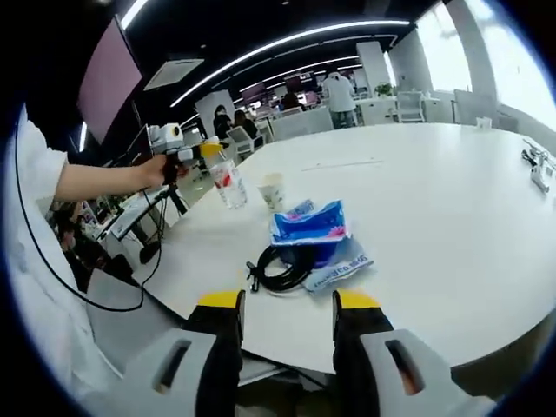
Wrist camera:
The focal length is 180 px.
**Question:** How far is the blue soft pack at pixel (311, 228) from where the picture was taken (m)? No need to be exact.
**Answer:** 0.3 m.

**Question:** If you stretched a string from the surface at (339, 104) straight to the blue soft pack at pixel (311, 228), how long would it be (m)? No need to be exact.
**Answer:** 2.7 m.

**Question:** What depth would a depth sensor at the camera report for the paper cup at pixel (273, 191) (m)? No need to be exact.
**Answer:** 0.4 m.

